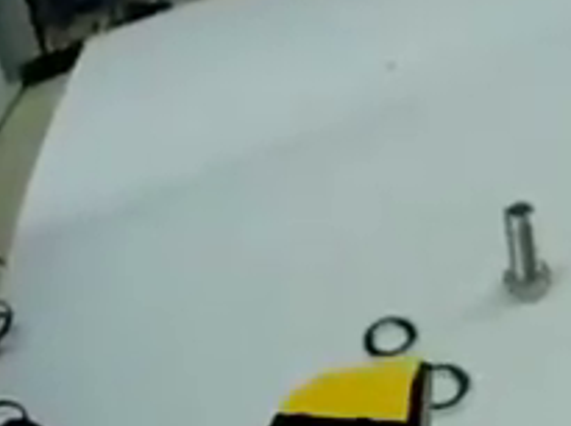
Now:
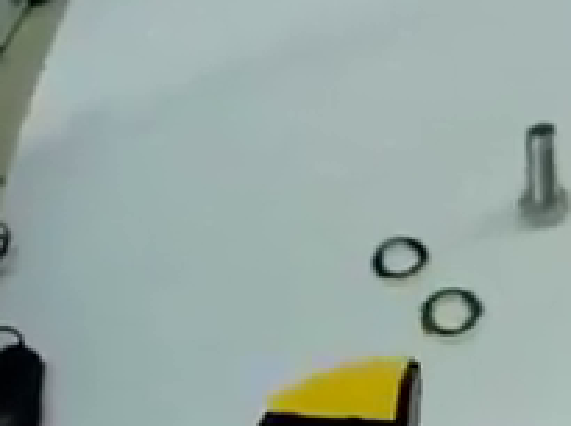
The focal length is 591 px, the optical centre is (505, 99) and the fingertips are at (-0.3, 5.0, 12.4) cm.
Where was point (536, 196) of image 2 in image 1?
[518, 272]
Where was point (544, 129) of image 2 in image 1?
[522, 208]
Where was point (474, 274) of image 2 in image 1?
[463, 350]
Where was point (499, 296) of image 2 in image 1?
[488, 370]
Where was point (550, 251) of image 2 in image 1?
[535, 325]
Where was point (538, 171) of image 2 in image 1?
[519, 248]
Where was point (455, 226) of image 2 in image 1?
[442, 305]
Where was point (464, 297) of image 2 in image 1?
[453, 372]
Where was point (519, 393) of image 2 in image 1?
out of view
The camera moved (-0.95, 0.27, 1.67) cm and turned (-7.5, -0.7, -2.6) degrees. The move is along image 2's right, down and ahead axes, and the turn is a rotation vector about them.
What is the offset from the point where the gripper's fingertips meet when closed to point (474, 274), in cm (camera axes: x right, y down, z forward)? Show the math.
Same point in image 1: (463, 350)
Lens distortion: too large to triangulate
Depth by eye ≈ 34.5 cm
Right of the camera ≈ -1.8 cm
Down from the camera ≈ 10.5 cm
Offset = (right, down, depth) − fingertips = (-1.8, 10.5, 34.5) − (-0.3, 5.0, 12.4) = (-1.5, 5.5, 22.1) cm
Would the fingertips close on that exact spot? no
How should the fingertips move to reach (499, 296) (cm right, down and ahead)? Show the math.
Same point in image 1: (488, 370)
Lens distortion: too large to triangulate
Depth by eye ≈ 33.1 cm
Right of the camera ≈ -0.3 cm
Down from the camera ≈ 11.5 cm
Offset = (right, down, depth) − fingertips = (-0.3, 11.5, 33.1) − (-0.3, 5.0, 12.4) = (0.0, 6.5, 20.7) cm
Would the fingertips close on that exact spot? no
